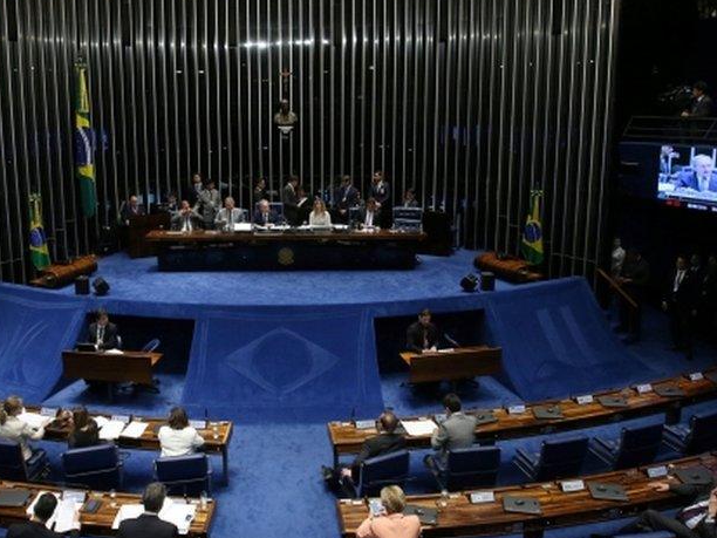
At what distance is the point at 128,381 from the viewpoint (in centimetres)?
1122

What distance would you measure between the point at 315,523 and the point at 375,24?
12.8 meters

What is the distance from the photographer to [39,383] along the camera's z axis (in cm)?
1165

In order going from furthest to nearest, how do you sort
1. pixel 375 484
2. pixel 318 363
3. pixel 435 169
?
pixel 435 169
pixel 318 363
pixel 375 484

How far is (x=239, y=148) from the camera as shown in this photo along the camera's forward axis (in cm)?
1861

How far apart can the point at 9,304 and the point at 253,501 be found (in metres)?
6.43

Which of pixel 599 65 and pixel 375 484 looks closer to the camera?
pixel 375 484

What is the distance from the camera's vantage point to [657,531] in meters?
6.86

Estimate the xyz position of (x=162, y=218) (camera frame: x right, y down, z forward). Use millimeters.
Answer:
(-3979, -1022, 16202)

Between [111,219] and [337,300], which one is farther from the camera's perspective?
[111,219]

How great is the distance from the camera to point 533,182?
16.3m

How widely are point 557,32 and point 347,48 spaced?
4.88 meters

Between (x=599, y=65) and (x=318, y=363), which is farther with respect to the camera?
(x=599, y=65)

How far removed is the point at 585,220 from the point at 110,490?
10488mm

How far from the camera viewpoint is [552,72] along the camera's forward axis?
16.0m

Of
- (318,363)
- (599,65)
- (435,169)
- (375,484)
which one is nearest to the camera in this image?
(375,484)

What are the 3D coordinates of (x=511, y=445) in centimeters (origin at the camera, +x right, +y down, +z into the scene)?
(194, 225, 1044)

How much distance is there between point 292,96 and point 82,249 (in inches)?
232

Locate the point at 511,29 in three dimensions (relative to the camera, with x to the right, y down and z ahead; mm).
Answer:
(3074, -4833, 16808)

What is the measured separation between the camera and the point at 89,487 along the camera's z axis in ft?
26.9

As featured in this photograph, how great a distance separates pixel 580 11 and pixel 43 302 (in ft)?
35.7

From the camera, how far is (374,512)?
7152mm

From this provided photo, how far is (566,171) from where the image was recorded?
1582 cm
